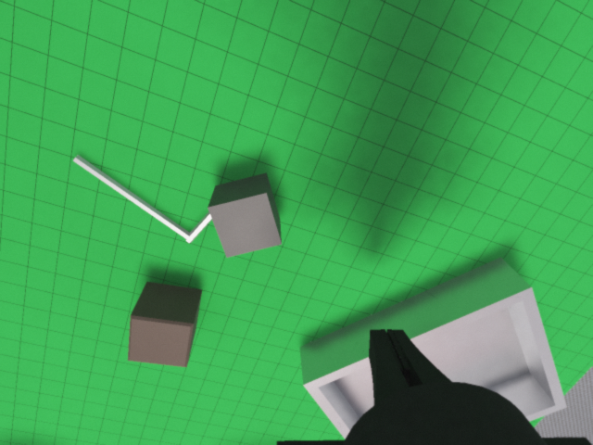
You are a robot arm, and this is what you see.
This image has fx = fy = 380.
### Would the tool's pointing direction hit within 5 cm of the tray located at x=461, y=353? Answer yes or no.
No.

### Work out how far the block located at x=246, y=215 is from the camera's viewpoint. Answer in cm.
17.4

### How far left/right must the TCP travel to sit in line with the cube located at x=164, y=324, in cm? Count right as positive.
-10.9

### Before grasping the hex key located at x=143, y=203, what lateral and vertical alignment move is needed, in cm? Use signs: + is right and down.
(-12.0, -6.2)

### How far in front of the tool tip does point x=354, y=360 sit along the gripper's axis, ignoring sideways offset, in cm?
2.9

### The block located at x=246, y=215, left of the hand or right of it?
left

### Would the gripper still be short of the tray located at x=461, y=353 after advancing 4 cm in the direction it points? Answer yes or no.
Yes.

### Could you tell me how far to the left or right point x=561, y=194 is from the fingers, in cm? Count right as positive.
10.5

